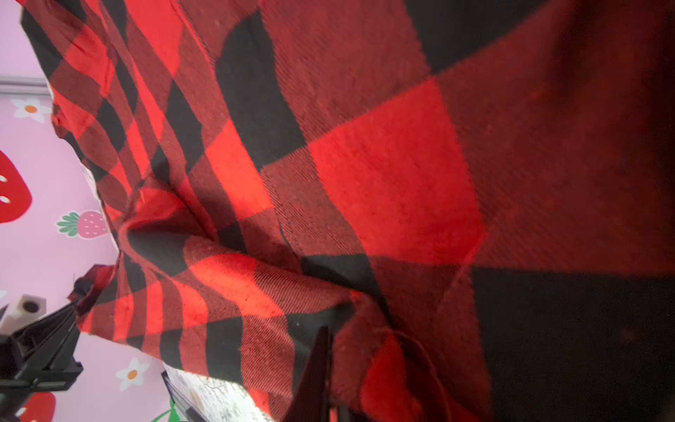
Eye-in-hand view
Camera-to-pixel (174, 315) range? Report lengths in millimetres. Digits only. 164
How far does pixel (323, 160) lie from the point of view of this shot? Report lengths in millimetres. Digits only. 82
Distance between pixel (214, 345) and pixel (168, 130) please
Report lengths in millimetres. Digits only. 129
